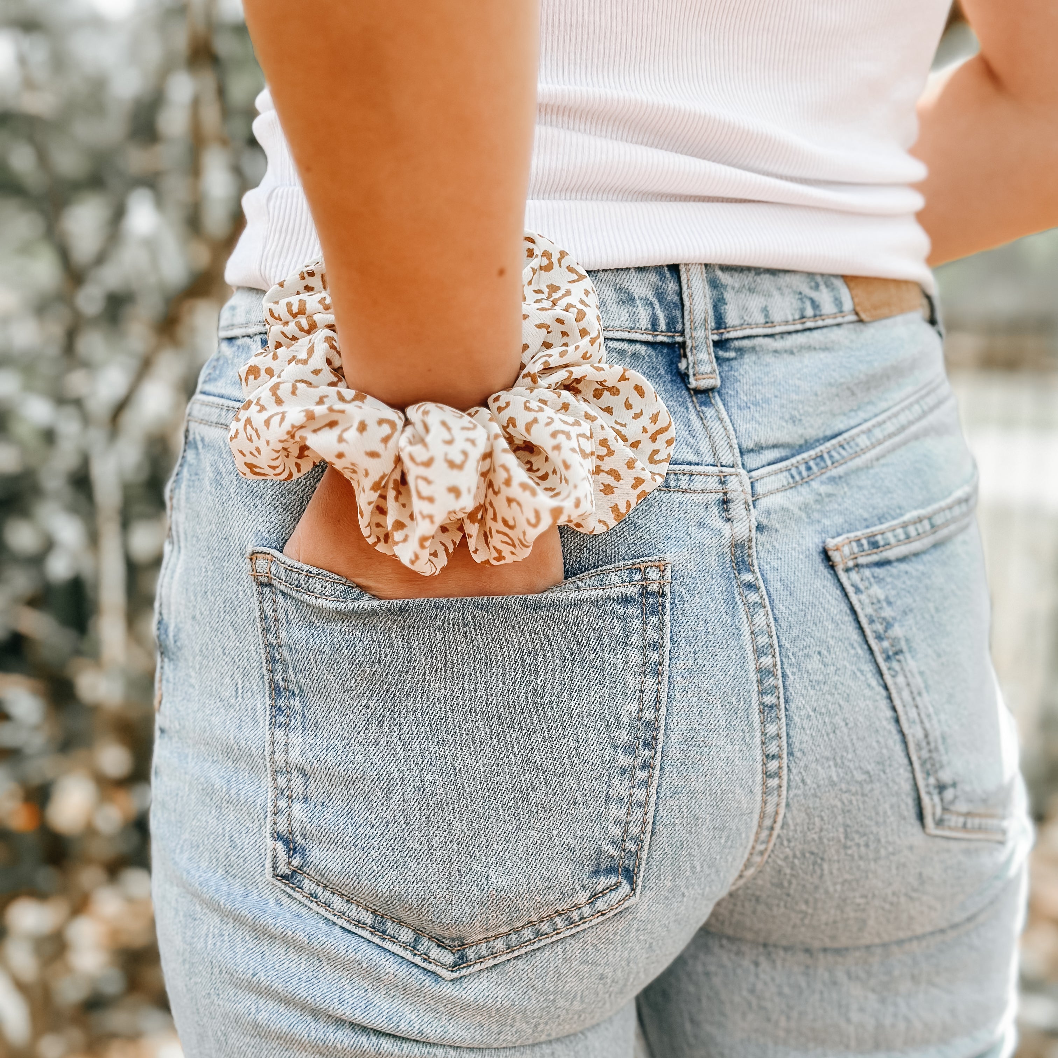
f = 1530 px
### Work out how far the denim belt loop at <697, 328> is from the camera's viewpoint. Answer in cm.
57.9 cm

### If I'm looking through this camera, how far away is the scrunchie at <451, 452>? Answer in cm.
49.4 cm

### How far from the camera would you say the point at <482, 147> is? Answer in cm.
46.4 cm

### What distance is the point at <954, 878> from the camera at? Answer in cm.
62.2 cm

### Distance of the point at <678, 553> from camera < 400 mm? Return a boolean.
False

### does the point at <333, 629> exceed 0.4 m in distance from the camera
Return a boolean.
True

